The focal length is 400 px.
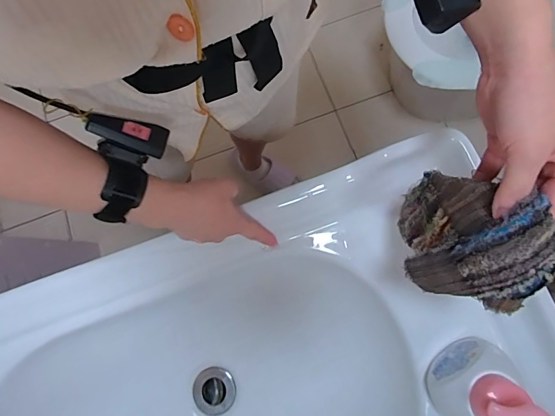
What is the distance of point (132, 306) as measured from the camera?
2.053 feet

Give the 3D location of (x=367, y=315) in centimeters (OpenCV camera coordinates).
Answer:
(11.7, 13.4, 54.2)

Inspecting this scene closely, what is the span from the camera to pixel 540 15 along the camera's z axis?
9.07 inches

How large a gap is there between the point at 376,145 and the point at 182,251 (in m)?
0.75

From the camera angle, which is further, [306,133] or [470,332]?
[306,133]

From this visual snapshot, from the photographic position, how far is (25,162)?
0.962 feet

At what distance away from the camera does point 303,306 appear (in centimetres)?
60.1

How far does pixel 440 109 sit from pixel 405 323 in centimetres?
84.5

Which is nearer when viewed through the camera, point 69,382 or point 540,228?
point 540,228

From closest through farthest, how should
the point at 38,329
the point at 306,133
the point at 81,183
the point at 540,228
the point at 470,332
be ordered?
the point at 540,228 → the point at 81,183 → the point at 470,332 → the point at 38,329 → the point at 306,133

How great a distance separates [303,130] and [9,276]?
80.6 cm

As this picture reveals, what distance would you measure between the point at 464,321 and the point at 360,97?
0.87 m

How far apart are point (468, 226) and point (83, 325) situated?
536 millimetres

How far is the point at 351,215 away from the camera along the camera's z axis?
506 mm

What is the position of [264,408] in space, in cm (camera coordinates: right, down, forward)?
(-1.7, 26.7, 59.2)

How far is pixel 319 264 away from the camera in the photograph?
587mm

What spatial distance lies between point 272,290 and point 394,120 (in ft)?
2.54

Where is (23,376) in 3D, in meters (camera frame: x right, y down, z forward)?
(-0.327, 0.212, 0.558)

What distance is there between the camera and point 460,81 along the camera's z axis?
772mm

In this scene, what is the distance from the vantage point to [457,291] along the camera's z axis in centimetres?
29.0

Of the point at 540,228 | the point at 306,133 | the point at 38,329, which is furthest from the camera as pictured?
the point at 306,133

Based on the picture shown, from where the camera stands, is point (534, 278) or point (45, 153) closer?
point (534, 278)

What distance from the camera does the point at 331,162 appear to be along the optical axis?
3.907ft
